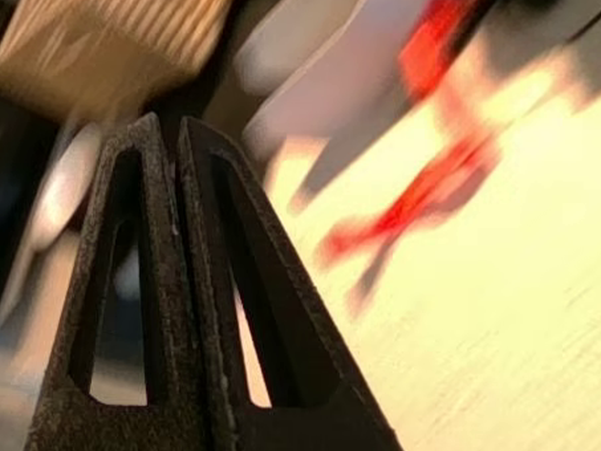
<question>hey which is further back, pixel (153, 69) or pixel (311, 13)
1) pixel (153, 69) 2) pixel (311, 13)</question>
<answer>1)</answer>
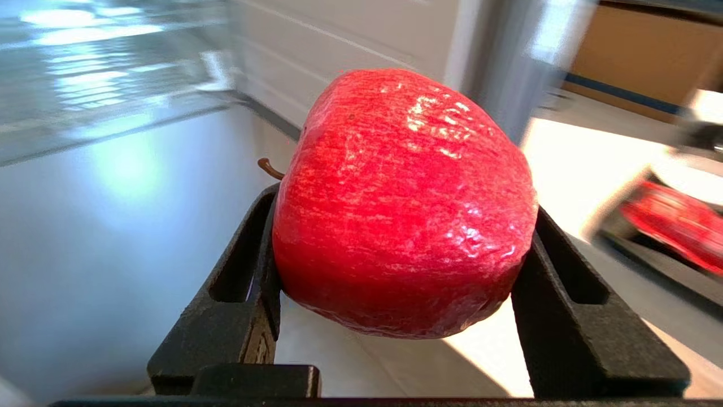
<question>hey which is further back, pixel (653, 235) or pixel (229, 20)
1) pixel (653, 235) 2) pixel (229, 20)</question>
<answer>2)</answer>
